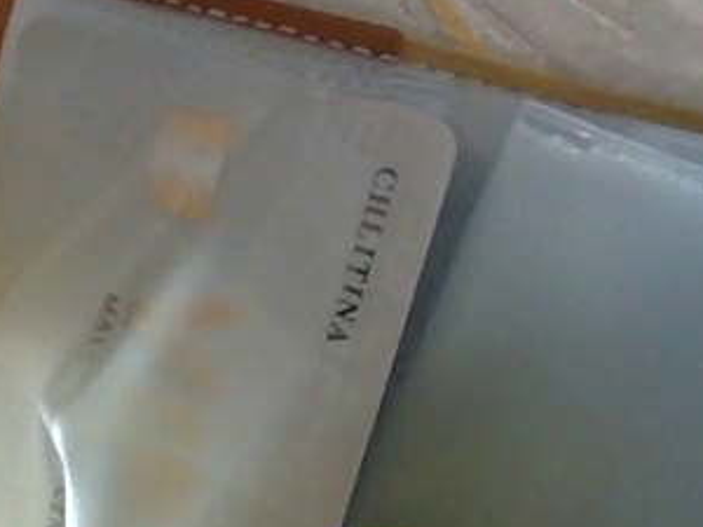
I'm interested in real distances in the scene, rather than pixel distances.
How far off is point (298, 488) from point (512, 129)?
0.135 feet

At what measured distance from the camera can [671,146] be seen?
0.09 m

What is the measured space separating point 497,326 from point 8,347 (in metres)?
0.06

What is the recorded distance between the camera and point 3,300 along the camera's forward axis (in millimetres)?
107

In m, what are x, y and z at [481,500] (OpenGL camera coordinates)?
(0.012, -0.023, -0.091)

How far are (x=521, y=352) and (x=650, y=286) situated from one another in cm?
1.3

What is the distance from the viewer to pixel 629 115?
0.319 ft

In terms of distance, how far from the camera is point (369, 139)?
90 mm

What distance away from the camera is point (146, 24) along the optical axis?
10.0 centimetres

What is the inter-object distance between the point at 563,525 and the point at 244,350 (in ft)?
0.11

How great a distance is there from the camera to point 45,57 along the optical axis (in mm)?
103

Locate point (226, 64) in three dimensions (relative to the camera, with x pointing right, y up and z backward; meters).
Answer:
(-0.013, 0.021, -0.096)

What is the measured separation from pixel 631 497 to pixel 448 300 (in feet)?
0.08

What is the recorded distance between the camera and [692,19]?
0.312 feet

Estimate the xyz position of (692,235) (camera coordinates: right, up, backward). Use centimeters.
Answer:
(2.9, 0.3, -8.5)

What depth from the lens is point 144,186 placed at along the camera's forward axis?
0.10 m

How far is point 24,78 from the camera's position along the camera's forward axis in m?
0.10

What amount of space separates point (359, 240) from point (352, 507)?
0.089 feet
